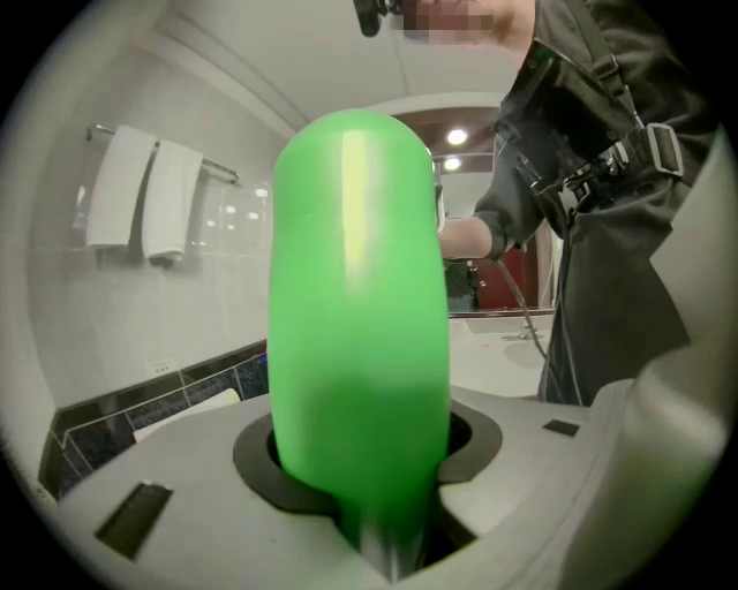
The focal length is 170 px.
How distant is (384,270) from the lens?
58 mm

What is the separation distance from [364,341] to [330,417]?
0.099ft

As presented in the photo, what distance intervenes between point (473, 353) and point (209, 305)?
1.144 m

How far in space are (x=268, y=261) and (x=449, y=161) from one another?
1.356m

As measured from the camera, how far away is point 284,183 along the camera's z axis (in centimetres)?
6.7

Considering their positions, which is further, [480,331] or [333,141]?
[480,331]

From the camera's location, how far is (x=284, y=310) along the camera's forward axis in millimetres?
61

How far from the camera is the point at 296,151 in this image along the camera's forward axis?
0.204ft

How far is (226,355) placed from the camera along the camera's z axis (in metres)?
0.569

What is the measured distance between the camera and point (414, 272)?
6.1 cm

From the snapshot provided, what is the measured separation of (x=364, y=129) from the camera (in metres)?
0.058

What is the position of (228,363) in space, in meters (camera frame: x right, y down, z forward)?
(-0.572, 0.308, 0.573)

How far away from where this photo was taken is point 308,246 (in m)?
0.060

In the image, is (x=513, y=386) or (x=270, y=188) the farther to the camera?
(x=270, y=188)

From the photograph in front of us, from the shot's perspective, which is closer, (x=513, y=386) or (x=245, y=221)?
(x=513, y=386)

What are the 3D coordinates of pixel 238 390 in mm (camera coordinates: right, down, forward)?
(-561, 440, 587)

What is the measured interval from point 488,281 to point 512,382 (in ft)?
6.334

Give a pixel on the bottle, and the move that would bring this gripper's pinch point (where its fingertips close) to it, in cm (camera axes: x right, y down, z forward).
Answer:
(359, 324), offset (-1.0, -4.2, -5.6)
